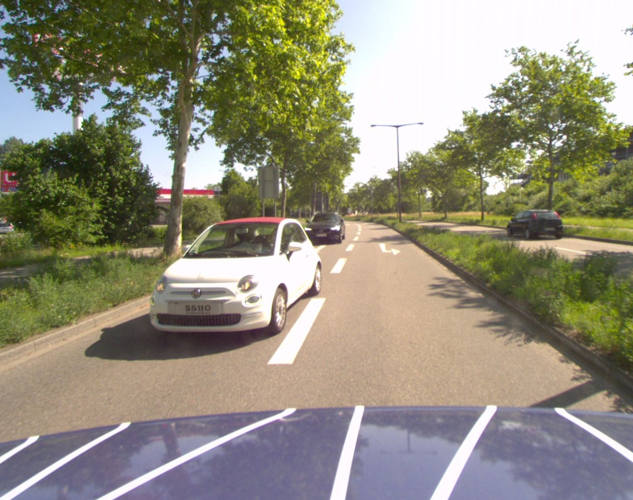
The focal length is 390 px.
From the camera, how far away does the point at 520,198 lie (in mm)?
62484

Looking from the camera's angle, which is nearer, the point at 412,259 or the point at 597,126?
the point at 412,259

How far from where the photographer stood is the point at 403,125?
121 feet

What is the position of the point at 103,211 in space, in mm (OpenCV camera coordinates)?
(-10193, -1981, 20270)

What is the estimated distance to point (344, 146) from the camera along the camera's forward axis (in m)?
39.0

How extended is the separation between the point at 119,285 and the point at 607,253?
14631mm

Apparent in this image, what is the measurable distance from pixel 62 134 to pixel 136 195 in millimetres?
4648

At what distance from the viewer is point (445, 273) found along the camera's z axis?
9.80 metres

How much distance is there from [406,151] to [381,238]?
52894 mm

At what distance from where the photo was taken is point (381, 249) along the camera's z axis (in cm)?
1678

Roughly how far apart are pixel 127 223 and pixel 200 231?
9.82 m

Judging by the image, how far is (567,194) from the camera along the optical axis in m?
47.4

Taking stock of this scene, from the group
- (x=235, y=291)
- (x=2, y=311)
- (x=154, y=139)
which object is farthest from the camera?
(x=154, y=139)

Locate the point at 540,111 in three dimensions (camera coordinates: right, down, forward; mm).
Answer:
(16154, -9910, 25491)

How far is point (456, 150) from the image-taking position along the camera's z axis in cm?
3767

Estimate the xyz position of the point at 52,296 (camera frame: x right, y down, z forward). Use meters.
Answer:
(-4.15, 0.70, 6.88)

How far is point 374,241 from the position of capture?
2144cm

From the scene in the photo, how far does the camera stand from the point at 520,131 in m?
23.7

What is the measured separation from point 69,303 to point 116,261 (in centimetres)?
448

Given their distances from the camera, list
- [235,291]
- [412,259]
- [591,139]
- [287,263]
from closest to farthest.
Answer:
[235,291]
[287,263]
[412,259]
[591,139]

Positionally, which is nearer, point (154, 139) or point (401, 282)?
point (401, 282)

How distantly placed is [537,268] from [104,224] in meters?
20.1
